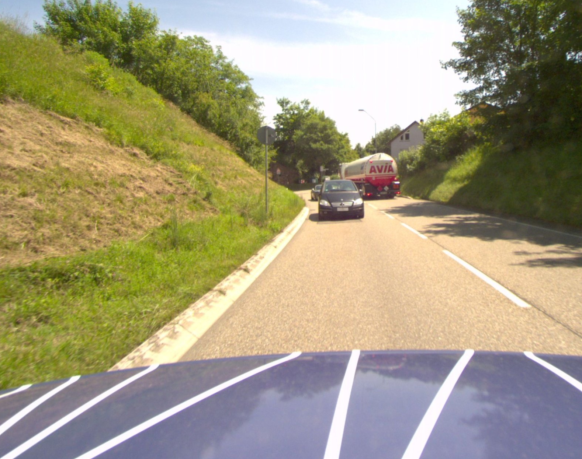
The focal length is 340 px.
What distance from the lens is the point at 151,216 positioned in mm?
7491

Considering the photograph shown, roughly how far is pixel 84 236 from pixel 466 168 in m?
20.4

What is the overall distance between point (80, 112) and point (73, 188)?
3831 mm

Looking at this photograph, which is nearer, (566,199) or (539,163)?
(566,199)

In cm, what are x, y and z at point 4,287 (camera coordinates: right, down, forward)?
(-278, 52, 413)

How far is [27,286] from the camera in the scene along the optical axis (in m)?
4.21

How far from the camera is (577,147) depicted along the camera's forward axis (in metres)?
10.9

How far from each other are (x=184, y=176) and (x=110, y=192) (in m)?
3.12

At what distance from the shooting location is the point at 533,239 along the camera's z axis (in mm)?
7513

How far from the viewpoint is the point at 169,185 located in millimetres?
9621

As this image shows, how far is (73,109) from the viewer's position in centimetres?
918

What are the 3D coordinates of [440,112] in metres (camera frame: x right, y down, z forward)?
(12.09, -9.37, 24.35)

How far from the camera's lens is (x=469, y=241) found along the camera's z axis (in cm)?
789

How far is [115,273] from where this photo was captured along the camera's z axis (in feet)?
16.6

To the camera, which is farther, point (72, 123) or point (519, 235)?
point (72, 123)

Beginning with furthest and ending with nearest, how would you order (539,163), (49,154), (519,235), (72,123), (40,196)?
(539,163) > (72,123) > (519,235) > (49,154) > (40,196)

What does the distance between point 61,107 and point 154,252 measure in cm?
537

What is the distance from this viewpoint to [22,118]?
25.9ft

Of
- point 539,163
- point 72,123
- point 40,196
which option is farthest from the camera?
point 539,163

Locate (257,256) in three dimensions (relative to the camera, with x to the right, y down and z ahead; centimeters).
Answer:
(-56, 49, 697)

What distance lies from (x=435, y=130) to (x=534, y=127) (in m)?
9.34

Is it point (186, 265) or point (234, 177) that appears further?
point (234, 177)

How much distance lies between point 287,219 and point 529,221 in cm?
849
